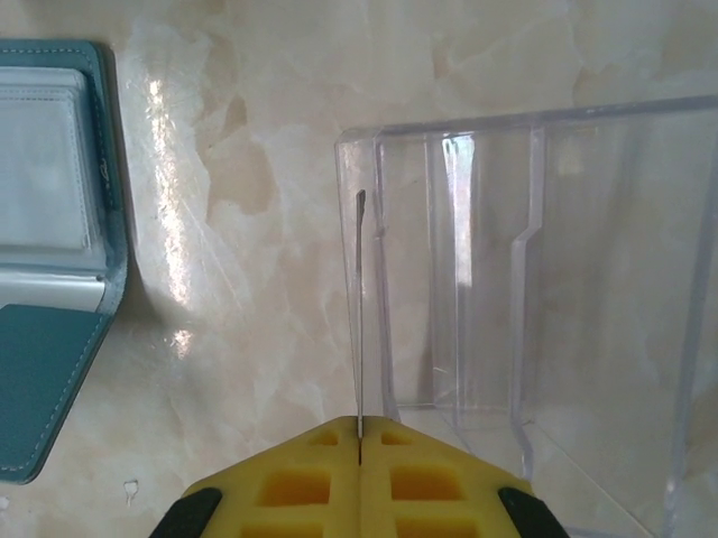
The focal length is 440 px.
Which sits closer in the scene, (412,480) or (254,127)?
(412,480)

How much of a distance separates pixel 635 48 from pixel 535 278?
7.6cm

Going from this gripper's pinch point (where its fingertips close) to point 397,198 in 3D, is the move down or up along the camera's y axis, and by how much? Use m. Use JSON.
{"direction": "up", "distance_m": 0.061}

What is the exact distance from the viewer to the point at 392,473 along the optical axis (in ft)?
0.226

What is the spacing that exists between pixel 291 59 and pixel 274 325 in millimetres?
95

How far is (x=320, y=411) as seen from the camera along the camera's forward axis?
0.590 ft

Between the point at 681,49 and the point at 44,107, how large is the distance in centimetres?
20.4

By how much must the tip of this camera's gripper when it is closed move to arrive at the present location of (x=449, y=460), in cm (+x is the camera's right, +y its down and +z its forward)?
(1.4, -0.5, -2.2)

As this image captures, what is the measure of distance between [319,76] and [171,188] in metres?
0.068

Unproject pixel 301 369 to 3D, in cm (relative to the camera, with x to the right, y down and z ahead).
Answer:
(-2.3, 3.8, 17.5)

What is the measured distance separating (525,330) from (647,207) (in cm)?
5.7

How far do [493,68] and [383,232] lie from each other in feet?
0.206

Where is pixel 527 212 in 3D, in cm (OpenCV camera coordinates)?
(5.7, -2.1, 14.8)

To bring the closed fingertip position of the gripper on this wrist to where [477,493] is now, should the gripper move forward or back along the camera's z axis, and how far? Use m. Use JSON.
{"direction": "back", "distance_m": 0.032}

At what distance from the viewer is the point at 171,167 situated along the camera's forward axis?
0.159 m

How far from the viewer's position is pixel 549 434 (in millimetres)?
169

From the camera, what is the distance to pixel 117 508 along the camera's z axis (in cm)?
20.9

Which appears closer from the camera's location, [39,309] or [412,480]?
[412,480]

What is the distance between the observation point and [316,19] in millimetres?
140

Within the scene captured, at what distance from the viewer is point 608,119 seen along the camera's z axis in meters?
0.137

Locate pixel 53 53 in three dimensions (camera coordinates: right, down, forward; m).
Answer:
(-0.104, -0.075, 0.149)

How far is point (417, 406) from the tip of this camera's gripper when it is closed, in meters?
0.085

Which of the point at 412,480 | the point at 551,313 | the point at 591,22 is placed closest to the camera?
the point at 412,480

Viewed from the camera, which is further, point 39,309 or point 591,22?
point 39,309

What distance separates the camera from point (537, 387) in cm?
16.5

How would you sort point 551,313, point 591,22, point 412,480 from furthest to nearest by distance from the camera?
1. point 551,313
2. point 591,22
3. point 412,480

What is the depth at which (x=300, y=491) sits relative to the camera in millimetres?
72
